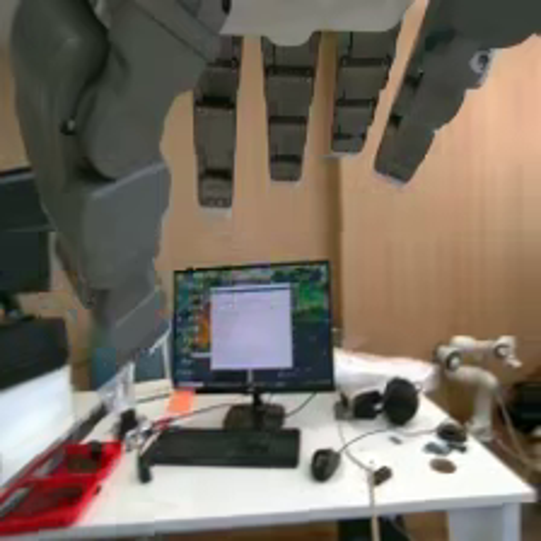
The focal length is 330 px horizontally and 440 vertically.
please estimate depth for pixel (x=411, y=411)
Answer in mm. approx. 1002 mm
Can you tell me which is farther away, pixel (x=281, y=274) or pixel (x=481, y=385)? pixel (x=481, y=385)
i need the depth for pixel (x=409, y=445)
Answer in mm. approx. 913 mm
What's the as-the-crow-flies distance from pixel (x=455, y=491) to pixel (x=409, y=445)? Answer in mm. approx. 178 mm
